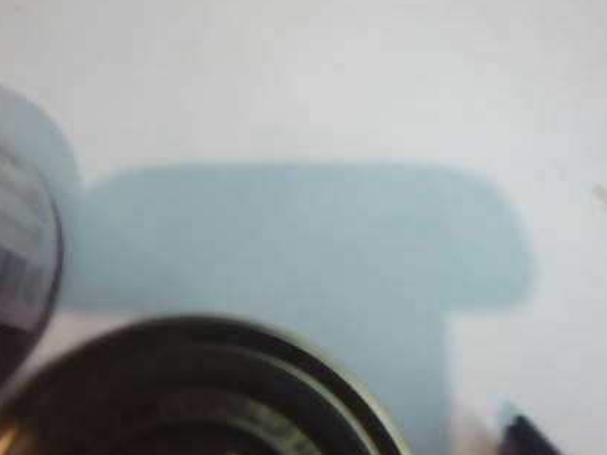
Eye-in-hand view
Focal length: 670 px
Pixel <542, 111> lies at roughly 0.121 m from the camera.
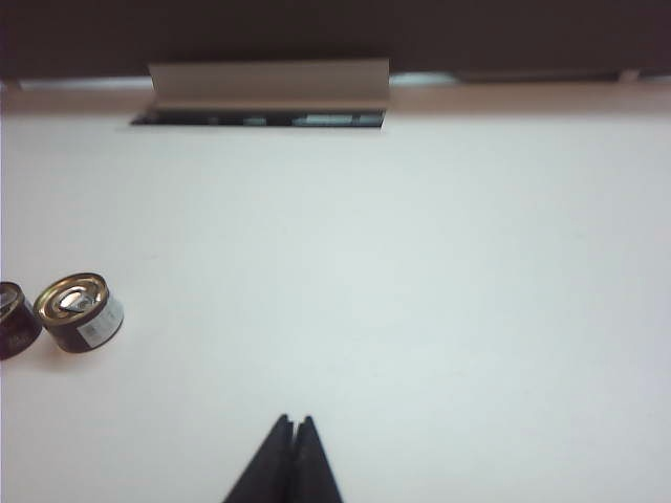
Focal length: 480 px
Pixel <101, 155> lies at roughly 0.628 m from the camera.
